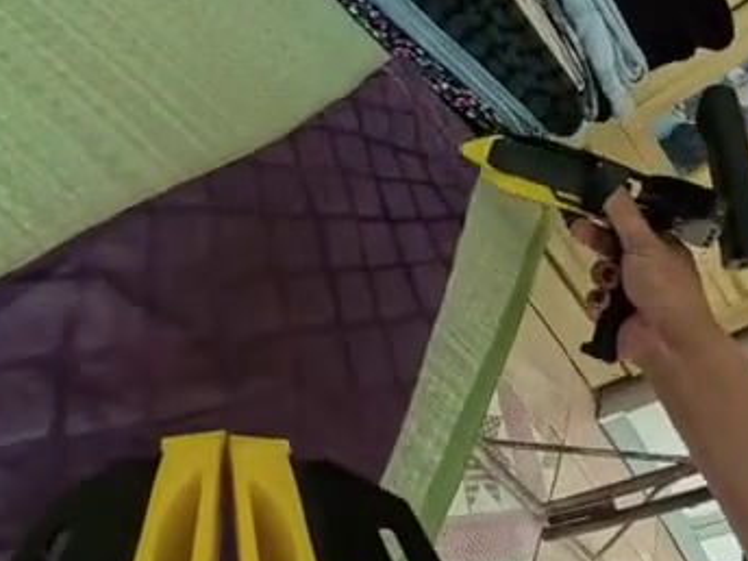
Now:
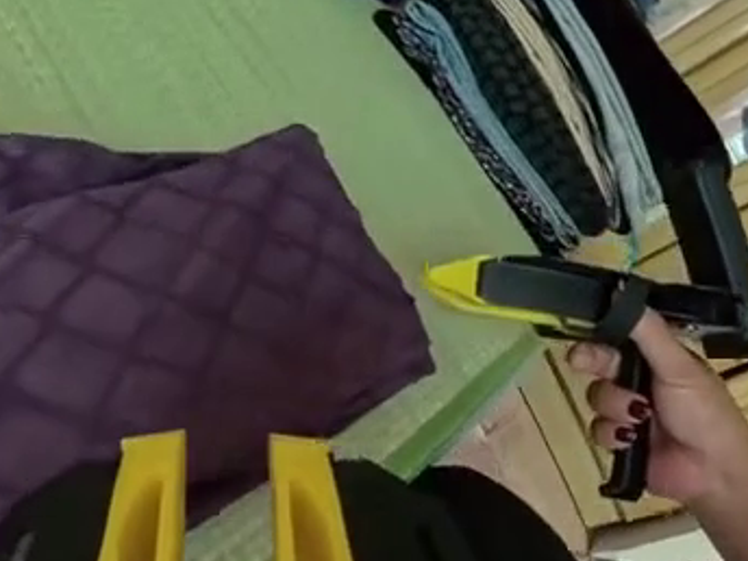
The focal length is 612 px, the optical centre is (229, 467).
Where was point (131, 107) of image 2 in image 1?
out of view
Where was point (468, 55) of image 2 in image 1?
out of view
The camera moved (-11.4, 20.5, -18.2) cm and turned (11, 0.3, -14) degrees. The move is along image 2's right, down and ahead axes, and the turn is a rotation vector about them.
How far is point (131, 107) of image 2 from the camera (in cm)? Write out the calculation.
Same point in image 1: out of view, so can't triangulate
Depth by eye ≈ 45.7 cm
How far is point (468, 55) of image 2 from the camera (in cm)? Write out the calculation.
Same point in image 1: out of view, so can't triangulate
Depth by eye ≈ 82.8 cm
